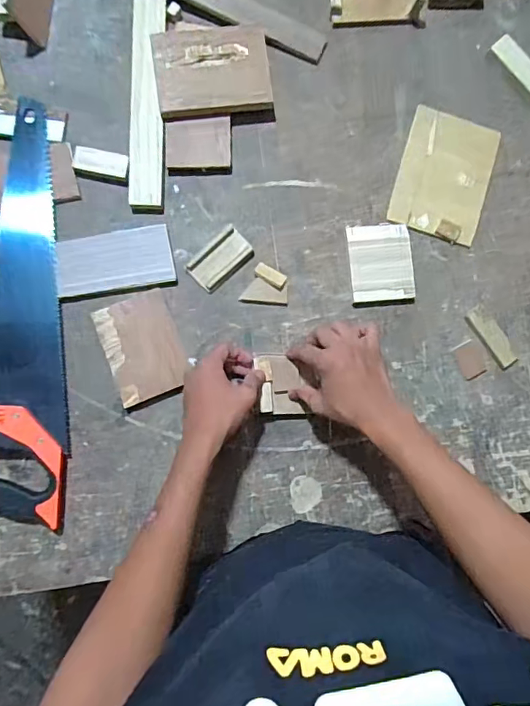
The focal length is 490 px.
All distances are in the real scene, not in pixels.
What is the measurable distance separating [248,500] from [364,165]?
48.1cm

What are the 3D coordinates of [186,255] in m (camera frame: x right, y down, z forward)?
(-0.104, -0.128, 0.643)

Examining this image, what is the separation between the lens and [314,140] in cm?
67.4

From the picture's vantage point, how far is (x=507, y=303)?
0.674 meters

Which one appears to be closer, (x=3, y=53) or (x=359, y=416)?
(x=359, y=416)

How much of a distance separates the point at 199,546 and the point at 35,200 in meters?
0.492

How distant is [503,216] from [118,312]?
54.1 cm

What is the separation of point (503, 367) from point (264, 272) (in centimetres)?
35.2

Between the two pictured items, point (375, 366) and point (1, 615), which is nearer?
point (375, 366)

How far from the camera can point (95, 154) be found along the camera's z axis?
64.0 centimetres

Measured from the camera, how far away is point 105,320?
0.612 m

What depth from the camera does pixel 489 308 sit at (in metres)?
0.673

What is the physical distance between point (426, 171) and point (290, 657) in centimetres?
61.9

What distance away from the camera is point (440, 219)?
0.666 m

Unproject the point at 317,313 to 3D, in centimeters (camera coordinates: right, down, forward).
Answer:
(7.0, -5.3, 65.3)

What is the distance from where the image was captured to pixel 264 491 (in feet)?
2.093

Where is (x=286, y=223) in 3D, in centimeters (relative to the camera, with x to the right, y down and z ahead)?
(2.9, -17.6, 66.6)

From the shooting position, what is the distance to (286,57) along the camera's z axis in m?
0.669

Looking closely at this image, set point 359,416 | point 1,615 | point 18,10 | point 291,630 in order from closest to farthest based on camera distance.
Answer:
1. point 291,630
2. point 359,416
3. point 18,10
4. point 1,615

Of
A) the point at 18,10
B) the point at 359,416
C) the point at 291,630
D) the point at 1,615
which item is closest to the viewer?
the point at 291,630

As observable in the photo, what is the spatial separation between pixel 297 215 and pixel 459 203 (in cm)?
22.5

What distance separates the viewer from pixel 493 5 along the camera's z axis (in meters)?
0.700

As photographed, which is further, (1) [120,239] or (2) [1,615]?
(2) [1,615]
